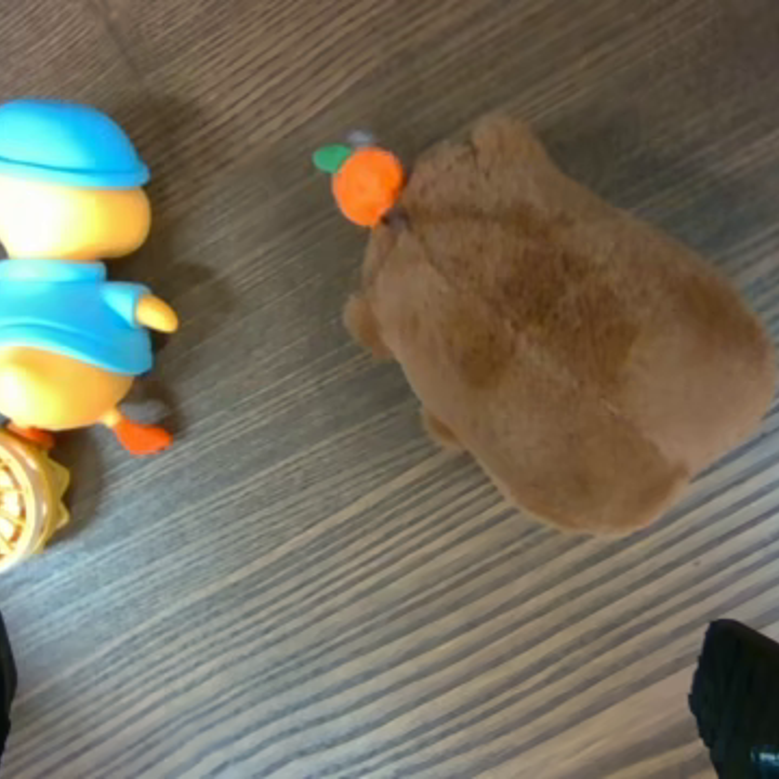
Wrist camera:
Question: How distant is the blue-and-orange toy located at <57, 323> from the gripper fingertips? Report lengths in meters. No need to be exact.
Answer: 0.16 m

